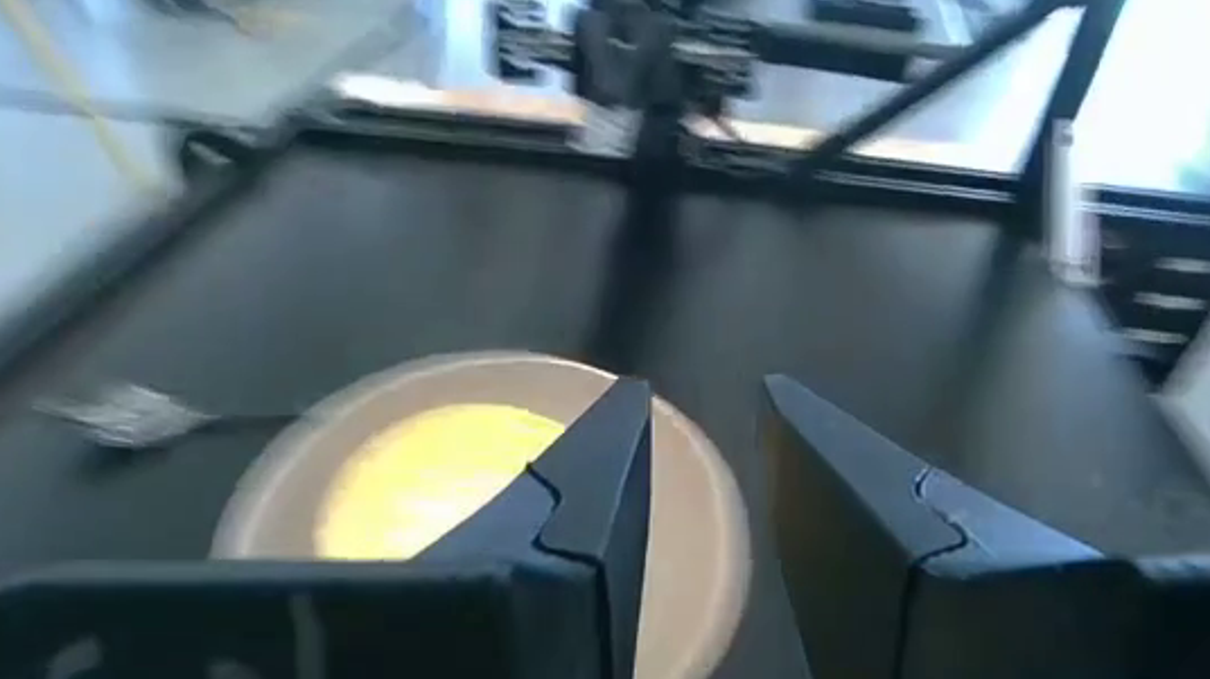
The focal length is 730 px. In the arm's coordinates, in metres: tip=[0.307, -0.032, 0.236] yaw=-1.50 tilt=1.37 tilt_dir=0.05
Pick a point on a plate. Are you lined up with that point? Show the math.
Plate: pixel (256, 517)
Spot straight below the gripper: below the picture
Offset right in the picture ≈ -0.157 m
Offset up in the picture ≈ 0.123 m
Picture right, in the arm's axes = (cos(yaw), sin(yaw)) = (cos(-1.50), sin(-1.50)) = (0.071, -0.997)
Picture up, in the arm's axes = (-sin(yaw), cos(yaw)) = (0.997, 0.071)
Move = offset right × picture right + offset up × picture up = -0.157 × (0.071, -0.997) + 0.123 × (0.997, 0.071) = (0.111, 0.165) m
Goal = tip + move = (0.307, -0.032) + (0.111, 0.165) = (0.418, 0.133) m
Length of the move = √(0.111² + 0.165²) = 0.199 m
Lined up (within 0.02 m)? 0.199 ≥ 0.02, so no
